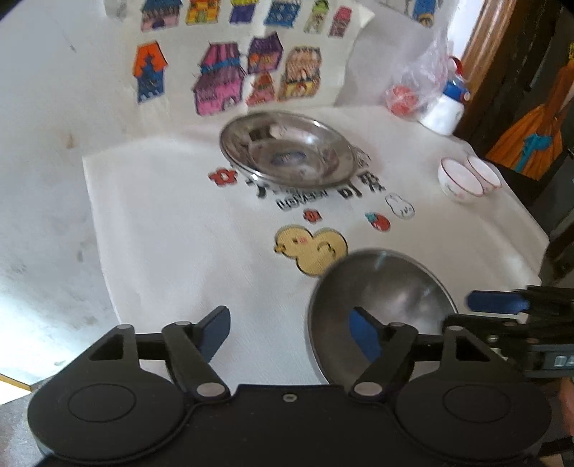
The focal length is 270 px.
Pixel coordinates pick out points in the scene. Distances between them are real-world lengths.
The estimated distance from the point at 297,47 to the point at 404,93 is 27.5cm.
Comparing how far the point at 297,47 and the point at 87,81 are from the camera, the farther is the point at 297,47.
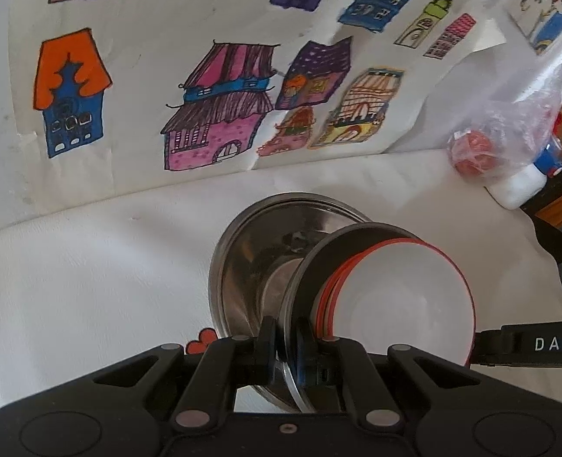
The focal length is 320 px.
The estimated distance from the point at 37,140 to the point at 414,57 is 29.3cm.
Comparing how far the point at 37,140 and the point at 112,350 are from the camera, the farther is the point at 112,350.
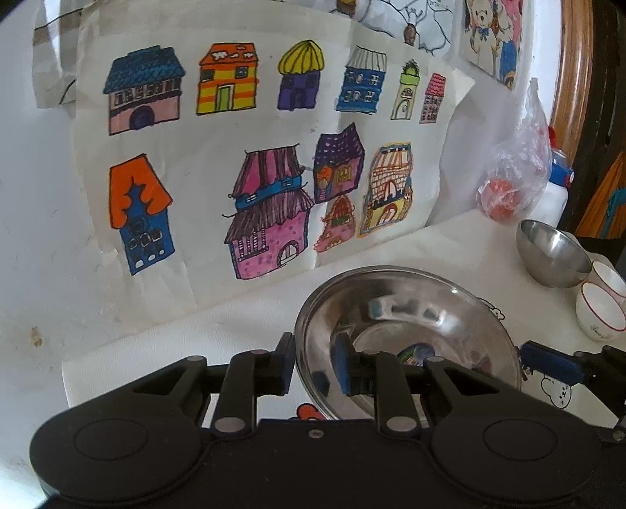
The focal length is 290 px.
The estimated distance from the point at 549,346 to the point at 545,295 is 9.5cm.
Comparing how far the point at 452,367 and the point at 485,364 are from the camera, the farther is the point at 485,364.
